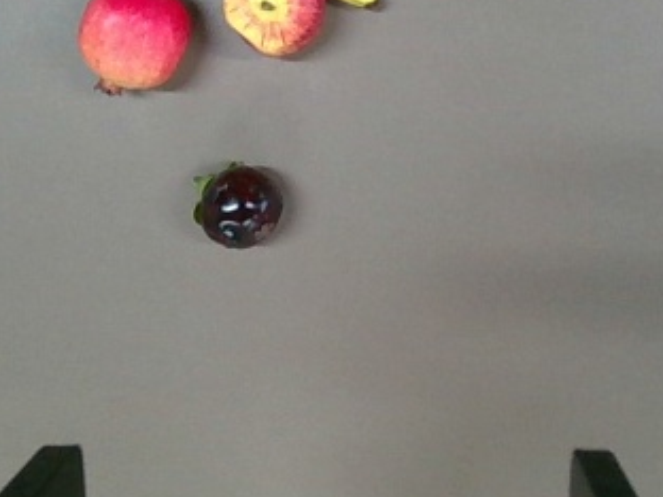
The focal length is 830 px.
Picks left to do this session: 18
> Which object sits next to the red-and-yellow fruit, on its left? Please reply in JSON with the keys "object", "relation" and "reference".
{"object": "pomegranate", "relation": "next to", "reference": "red-and-yellow fruit"}
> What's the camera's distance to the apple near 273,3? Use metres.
It's 0.540 metres away.
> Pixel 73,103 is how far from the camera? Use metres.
It's roughly 0.631 metres from the lens.
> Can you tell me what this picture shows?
A plain grey surface holds a pomegranate, a red-and-yellow apple, a glossy dark round fruit with green leafy bits and a sliver of something yellow at the top edge, with two black gripper tips in the bottom corners.
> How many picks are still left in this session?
There are 18 picks left in this session.
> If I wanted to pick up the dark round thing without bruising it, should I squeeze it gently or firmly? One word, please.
Gently
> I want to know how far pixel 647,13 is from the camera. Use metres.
Approximately 0.579 metres.
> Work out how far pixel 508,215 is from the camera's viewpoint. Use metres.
Close to 0.625 metres.
